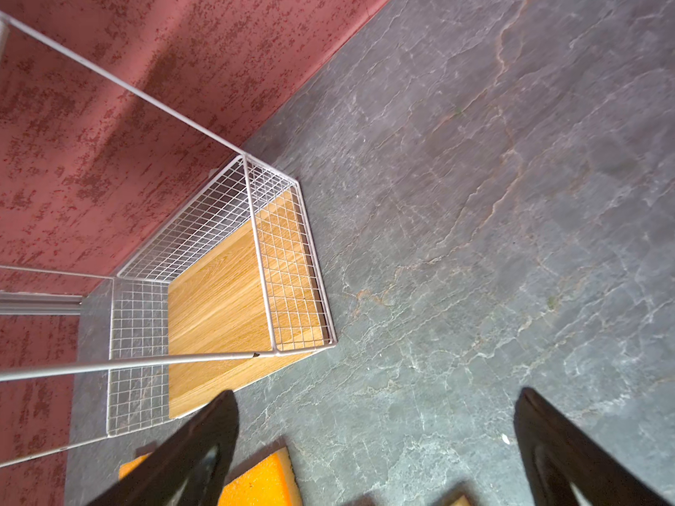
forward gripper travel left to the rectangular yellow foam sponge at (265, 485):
9.1 centimeters
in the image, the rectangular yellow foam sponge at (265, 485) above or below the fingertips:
Below
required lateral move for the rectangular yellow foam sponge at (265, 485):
Left
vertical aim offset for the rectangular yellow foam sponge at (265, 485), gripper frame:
Down 23.9 centimeters
